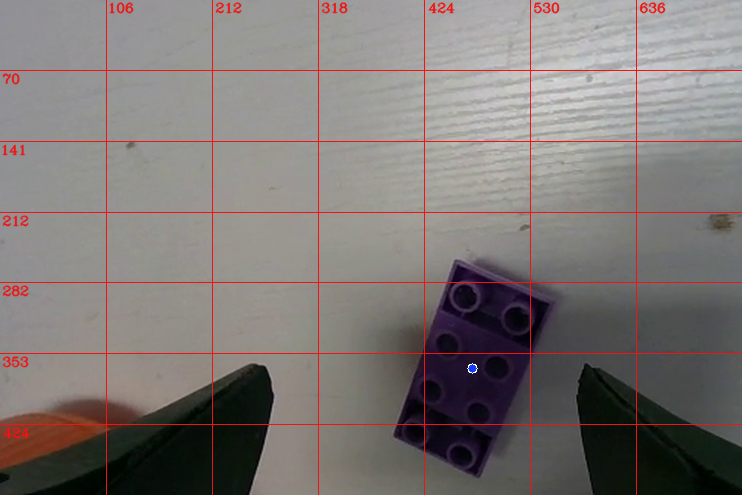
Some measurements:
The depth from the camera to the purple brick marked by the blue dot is 175 mm.
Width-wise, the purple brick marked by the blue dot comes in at 31 mm.
